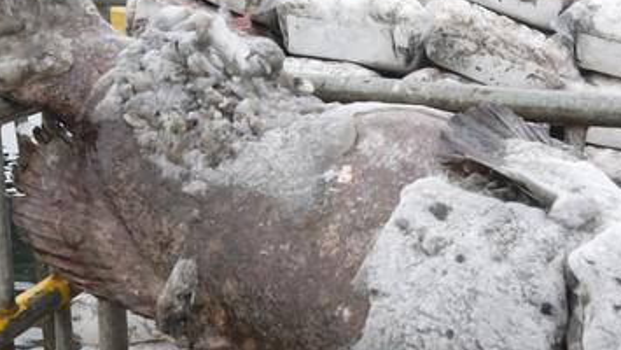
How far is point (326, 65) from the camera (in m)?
3.326
